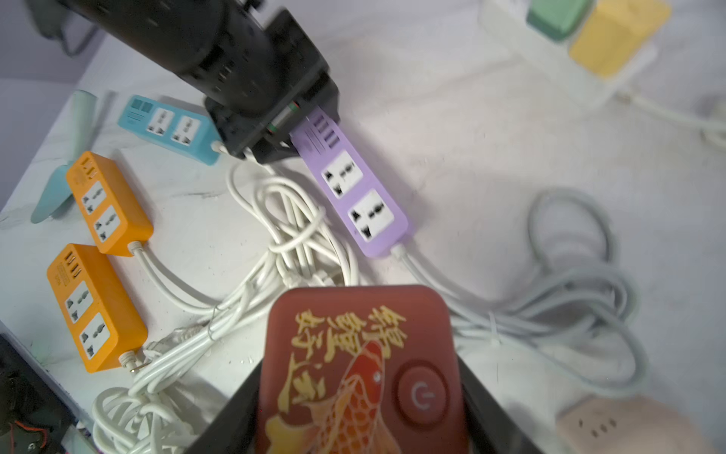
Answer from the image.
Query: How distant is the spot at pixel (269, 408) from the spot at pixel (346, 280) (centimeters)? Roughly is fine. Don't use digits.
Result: Seventeen centimetres
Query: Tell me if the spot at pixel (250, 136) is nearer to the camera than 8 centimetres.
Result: No
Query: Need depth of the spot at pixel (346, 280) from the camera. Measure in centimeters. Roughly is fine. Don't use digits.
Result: Twenty-four centimetres
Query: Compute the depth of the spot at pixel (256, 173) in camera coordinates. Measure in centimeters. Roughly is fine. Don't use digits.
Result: Thirty-two centimetres
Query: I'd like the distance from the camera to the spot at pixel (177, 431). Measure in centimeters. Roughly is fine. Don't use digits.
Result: Twenty-three centimetres
